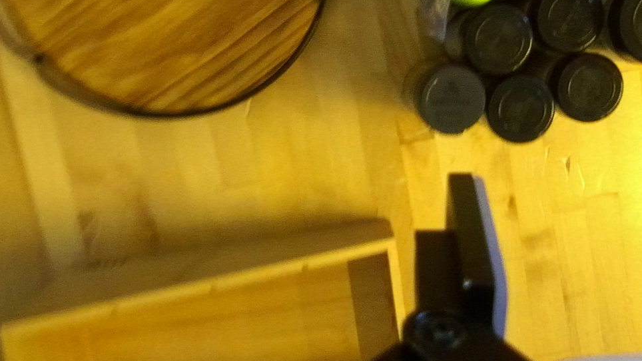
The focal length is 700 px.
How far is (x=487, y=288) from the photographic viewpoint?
10.9cm

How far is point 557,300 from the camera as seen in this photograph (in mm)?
565

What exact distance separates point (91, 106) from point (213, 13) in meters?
0.121

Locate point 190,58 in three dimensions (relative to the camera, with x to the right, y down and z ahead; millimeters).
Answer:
(-92, -88, 509)

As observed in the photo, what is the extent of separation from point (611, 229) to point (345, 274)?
0.719 feet

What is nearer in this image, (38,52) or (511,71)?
(511,71)

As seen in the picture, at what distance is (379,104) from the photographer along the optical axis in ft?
1.762

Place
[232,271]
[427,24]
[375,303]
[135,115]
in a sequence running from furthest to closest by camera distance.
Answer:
[375,303], [135,115], [232,271], [427,24]

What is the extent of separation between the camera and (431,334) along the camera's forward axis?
10.5 cm

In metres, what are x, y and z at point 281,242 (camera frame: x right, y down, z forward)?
(-0.029, 0.046, 0.540)

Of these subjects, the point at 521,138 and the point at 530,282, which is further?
the point at 530,282

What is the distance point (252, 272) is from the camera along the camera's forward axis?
1.588 feet

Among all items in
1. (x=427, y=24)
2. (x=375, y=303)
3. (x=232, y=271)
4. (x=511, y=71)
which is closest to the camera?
(x=511, y=71)

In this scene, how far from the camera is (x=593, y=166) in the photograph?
0.543 metres

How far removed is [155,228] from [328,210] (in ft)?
0.441

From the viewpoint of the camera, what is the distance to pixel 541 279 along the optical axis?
56.2 cm

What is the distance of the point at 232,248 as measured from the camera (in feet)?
1.798

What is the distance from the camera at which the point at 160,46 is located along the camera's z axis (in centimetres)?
50.8

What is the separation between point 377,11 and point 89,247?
287 millimetres

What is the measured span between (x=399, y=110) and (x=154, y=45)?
0.609ft

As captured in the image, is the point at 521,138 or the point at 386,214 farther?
the point at 386,214

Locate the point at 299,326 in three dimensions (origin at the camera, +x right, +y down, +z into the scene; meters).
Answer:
(-0.016, 0.116, 0.566)

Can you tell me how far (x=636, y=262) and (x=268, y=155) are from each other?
31.3cm
